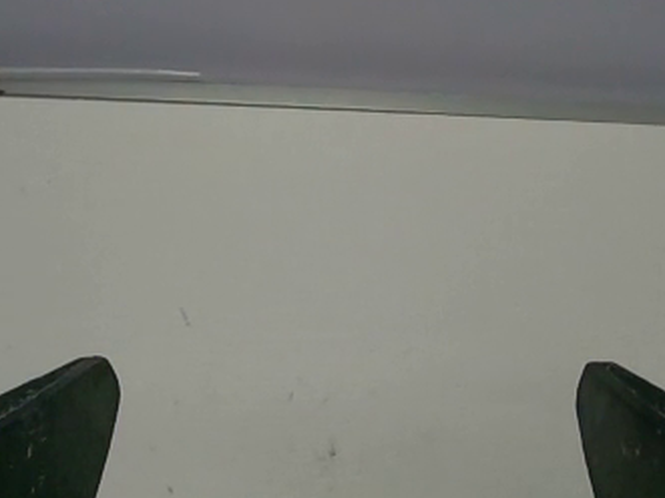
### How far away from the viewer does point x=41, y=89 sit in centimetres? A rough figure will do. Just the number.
65

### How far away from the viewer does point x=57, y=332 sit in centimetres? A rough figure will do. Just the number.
51

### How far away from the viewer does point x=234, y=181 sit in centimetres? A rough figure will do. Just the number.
59

